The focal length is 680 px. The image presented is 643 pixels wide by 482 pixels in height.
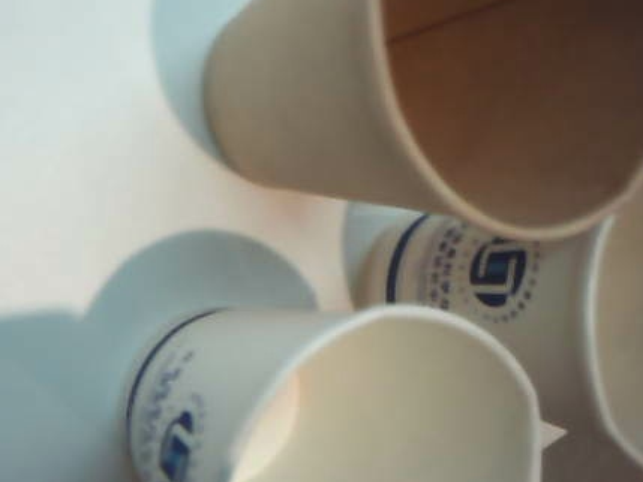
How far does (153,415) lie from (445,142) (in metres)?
0.097

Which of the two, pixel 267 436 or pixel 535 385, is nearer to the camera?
pixel 535 385

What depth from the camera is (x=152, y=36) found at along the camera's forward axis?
17.9 centimetres

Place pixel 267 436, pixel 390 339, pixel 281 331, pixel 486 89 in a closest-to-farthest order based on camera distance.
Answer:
pixel 281 331 → pixel 390 339 → pixel 486 89 → pixel 267 436

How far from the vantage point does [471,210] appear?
115mm

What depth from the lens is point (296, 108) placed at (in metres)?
0.134

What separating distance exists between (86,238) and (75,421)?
4.8 cm

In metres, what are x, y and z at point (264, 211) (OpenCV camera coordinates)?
(-0.017, -0.009, 0.198)

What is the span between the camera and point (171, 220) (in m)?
0.184

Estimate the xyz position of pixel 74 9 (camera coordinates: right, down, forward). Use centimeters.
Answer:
(-6.1, -5.7, 16.8)

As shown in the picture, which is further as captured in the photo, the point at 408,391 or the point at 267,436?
the point at 267,436

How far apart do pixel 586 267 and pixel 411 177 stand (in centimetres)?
4.9

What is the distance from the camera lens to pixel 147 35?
0.585 feet

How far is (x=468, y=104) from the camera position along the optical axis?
6.86 inches

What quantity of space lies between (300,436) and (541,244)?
0.090 meters

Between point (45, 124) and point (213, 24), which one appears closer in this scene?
point (45, 124)

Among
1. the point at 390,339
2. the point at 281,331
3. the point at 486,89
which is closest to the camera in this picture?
the point at 281,331

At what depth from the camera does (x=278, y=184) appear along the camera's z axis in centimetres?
18.1

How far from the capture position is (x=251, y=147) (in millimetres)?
169

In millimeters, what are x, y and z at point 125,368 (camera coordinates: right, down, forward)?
(-52, 34, 178)

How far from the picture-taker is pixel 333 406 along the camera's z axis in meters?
0.186
